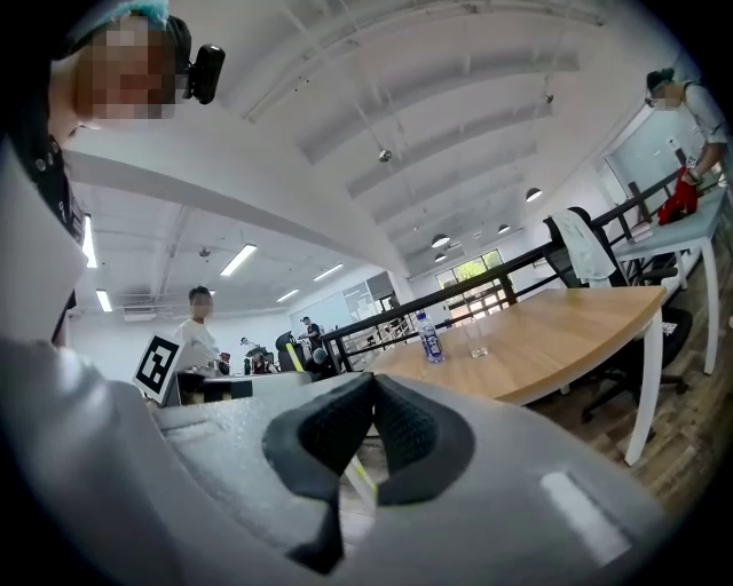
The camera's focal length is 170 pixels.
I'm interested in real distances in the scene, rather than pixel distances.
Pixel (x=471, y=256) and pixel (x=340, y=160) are 20.3ft apart.
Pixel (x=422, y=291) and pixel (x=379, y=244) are 10.3ft apart.
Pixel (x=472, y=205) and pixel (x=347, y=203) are 15.6ft apart.
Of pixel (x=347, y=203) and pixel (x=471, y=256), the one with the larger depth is pixel (x=471, y=256).
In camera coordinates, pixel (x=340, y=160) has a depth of 9.2ft.
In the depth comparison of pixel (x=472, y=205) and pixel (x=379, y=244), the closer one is pixel (x=379, y=244).
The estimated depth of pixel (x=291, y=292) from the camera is 20.8ft.
